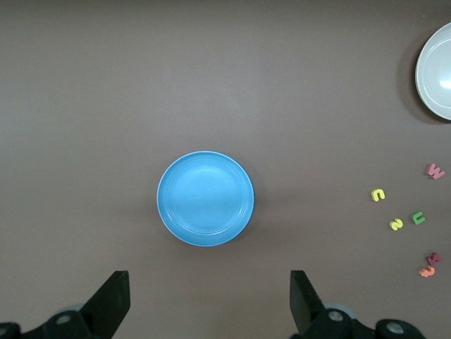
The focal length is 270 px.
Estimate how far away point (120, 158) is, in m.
0.569
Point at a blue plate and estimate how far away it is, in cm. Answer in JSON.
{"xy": [205, 198], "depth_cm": 57.7}
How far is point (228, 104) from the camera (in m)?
0.561
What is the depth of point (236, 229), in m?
0.576
